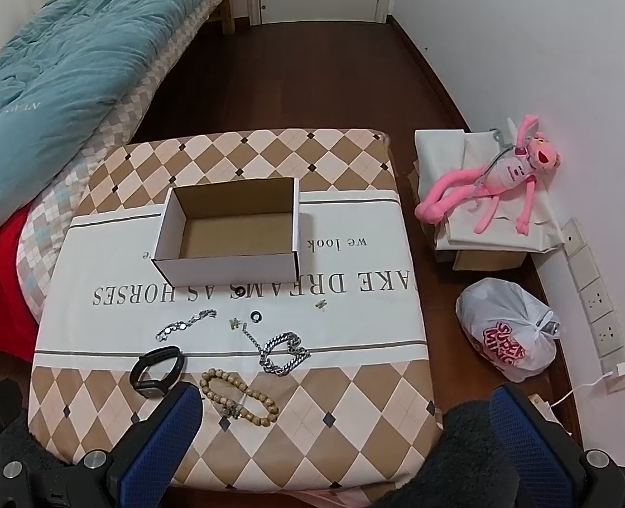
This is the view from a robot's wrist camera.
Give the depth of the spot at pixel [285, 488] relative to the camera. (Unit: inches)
12.5 inches
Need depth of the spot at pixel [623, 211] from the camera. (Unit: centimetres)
50.4 centimetres
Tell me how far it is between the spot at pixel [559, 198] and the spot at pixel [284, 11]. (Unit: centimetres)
211.2 centimetres
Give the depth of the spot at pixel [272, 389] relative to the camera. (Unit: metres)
0.372 metres
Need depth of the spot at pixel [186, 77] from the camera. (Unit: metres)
1.597 metres
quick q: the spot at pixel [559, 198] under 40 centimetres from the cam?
no
